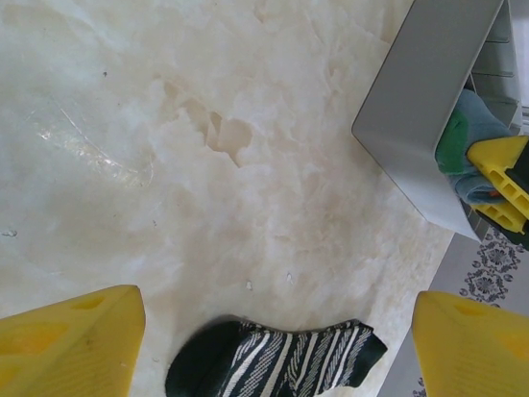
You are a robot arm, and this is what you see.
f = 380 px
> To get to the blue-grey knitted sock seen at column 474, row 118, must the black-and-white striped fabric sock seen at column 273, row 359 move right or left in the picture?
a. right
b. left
a.
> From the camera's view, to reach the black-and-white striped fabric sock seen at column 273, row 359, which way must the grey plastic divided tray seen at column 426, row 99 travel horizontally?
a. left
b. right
a.
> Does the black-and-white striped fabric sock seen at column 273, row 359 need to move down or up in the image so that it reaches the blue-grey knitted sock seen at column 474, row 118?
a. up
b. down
a.
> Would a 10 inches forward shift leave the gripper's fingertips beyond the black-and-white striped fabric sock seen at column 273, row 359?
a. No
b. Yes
b.
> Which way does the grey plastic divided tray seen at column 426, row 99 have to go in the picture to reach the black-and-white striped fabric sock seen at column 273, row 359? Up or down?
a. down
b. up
a.
